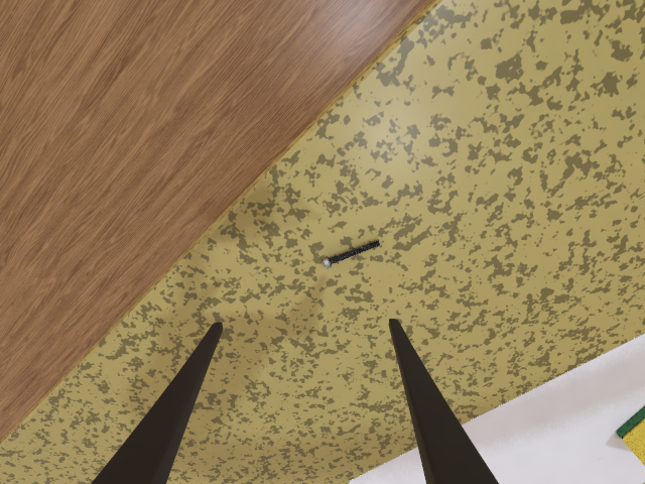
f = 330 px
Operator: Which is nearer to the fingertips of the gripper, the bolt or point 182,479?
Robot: the bolt
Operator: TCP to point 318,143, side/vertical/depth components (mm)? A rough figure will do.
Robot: 4 millimetres right, 50 millimetres up, 92 millimetres forward
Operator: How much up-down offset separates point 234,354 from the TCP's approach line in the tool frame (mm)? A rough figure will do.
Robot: 106 millimetres down
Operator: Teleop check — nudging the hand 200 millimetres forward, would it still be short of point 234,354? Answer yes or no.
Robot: no
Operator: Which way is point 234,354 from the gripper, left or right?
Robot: left
